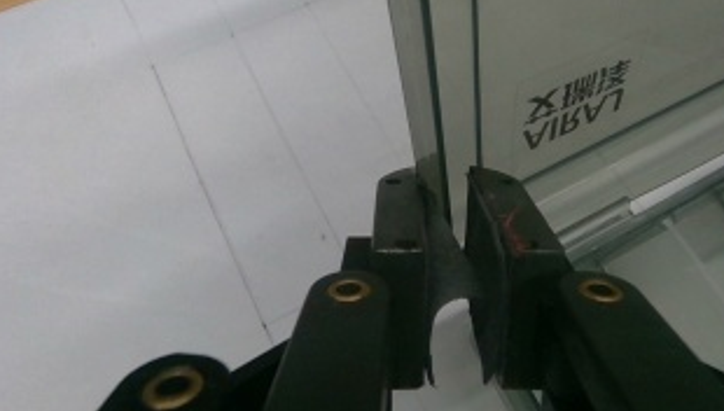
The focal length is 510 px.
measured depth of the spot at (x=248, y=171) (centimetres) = 17.0
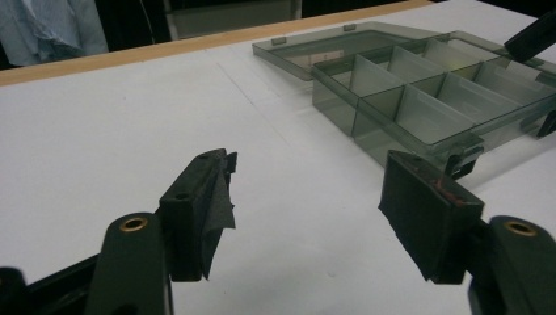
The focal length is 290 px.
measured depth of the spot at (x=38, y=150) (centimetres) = 22.9
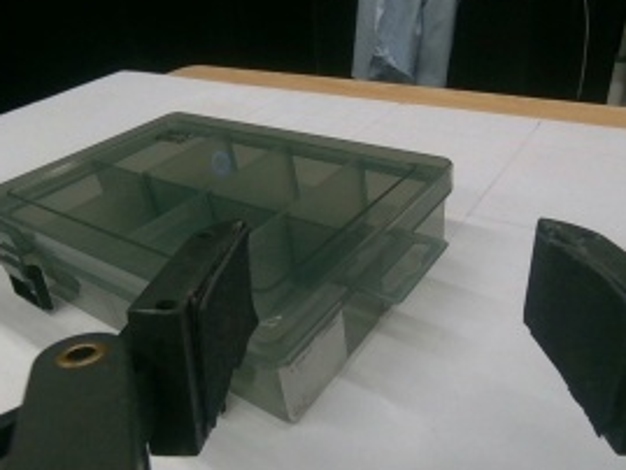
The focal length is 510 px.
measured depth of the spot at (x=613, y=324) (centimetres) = 7.2
